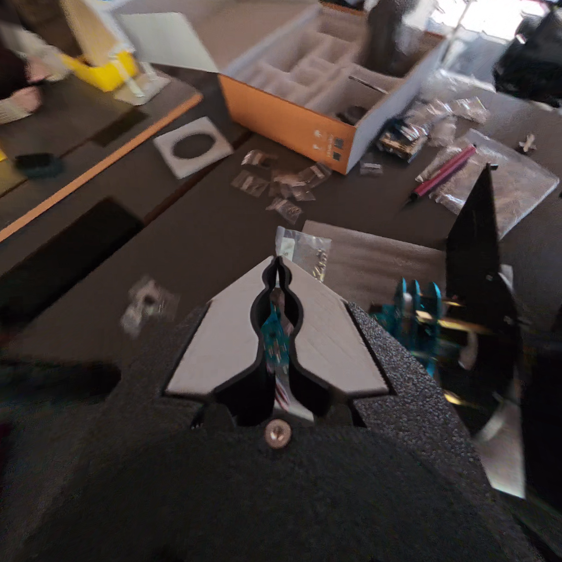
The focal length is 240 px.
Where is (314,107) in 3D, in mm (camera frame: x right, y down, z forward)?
(58, -301, 409)

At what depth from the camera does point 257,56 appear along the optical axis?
1.543 feet

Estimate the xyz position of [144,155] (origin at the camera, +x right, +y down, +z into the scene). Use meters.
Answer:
(-0.277, -0.255, 0.480)

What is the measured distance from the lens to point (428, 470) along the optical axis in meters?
0.046

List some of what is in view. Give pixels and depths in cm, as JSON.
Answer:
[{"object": "black metal plate", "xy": [474, 273], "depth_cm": 24.8}, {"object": "blue assembly", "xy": [416, 310], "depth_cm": 20.9}, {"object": "dark table", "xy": [188, 243], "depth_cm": 39.1}, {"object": "white foam sheet", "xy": [380, 255], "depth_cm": 36.3}]

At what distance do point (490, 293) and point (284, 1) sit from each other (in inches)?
30.73

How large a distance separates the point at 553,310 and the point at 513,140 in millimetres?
340

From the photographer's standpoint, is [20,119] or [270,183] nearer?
[270,183]

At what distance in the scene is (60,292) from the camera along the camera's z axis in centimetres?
36.9

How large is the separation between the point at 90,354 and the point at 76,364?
0.071 meters

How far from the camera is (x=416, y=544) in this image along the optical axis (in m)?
0.038

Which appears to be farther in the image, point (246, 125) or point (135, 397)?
point (246, 125)

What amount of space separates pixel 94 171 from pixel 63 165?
14.3 centimetres

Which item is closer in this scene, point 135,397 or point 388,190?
point 135,397

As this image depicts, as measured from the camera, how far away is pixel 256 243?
1.262ft

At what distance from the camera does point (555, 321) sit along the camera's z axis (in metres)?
0.317

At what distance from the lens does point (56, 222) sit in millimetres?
421

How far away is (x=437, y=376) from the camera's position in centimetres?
29.0
